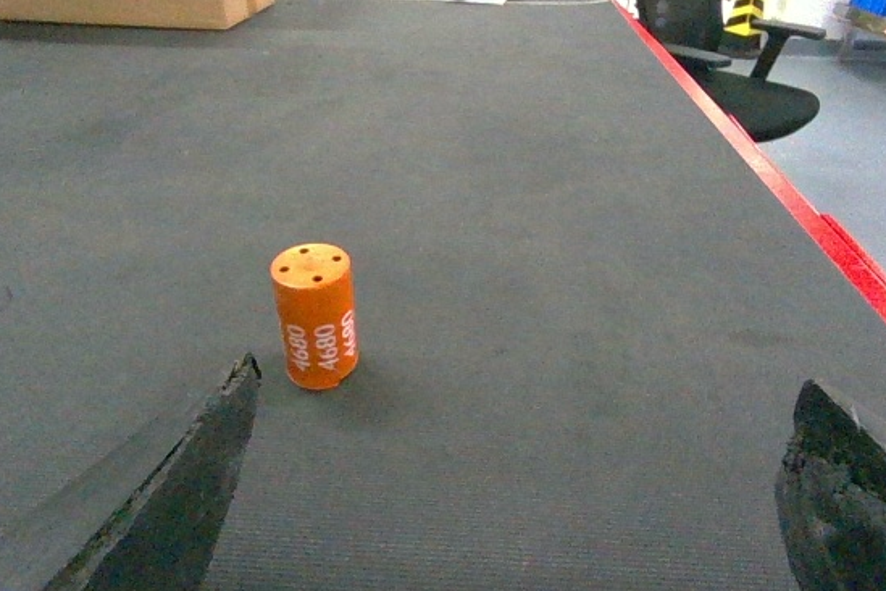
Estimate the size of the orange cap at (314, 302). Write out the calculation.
True size ≈ 9.0 cm
Edge pixels: (307, 243), (325, 390)
Apparent size = √((325 − 307)² + (390 − 243)²) = 148 px
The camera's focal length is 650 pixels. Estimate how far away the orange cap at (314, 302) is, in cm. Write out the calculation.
Depth = focal length × true size / apparent size = 650 × 9.0 / 148 = 39.5 cm
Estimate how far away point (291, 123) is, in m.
0.79
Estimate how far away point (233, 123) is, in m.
0.79
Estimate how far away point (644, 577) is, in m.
0.30
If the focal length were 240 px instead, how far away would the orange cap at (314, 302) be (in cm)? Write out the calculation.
Depth = focal length × true size / apparent size = 240 × 9.0 / 148 = 14.6 cm
